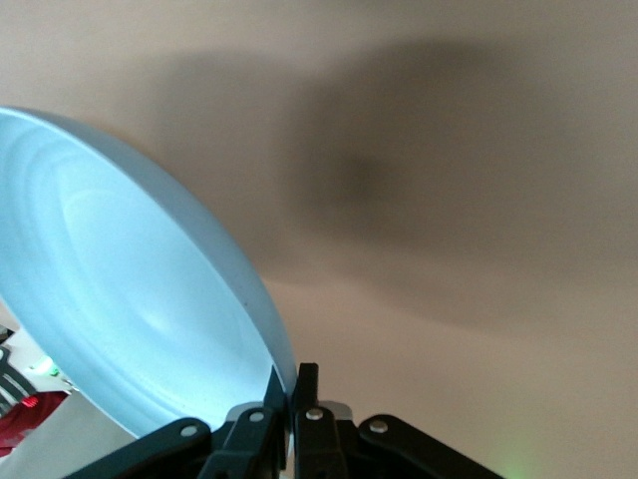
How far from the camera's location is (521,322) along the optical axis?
275mm

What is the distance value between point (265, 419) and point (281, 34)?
20.2cm

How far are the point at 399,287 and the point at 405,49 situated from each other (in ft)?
0.58

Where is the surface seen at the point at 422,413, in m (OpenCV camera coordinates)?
(0.107, 0.182, 0.406)

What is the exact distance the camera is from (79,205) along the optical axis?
172mm

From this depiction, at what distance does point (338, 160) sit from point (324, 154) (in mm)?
11

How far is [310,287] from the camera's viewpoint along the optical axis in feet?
1.17

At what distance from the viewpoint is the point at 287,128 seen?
26.0 centimetres

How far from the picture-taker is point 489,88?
0.19 meters

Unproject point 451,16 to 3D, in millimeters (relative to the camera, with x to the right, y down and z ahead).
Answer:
(61, -106, 180)

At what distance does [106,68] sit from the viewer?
29.8cm

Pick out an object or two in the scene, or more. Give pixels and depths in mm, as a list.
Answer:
- blue plate (131, 299): 201 mm

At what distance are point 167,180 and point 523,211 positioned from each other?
0.634 ft

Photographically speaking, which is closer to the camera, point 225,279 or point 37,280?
point 225,279

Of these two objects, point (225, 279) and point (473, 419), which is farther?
point (473, 419)

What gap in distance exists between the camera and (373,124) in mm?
231

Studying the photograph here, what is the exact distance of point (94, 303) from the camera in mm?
208
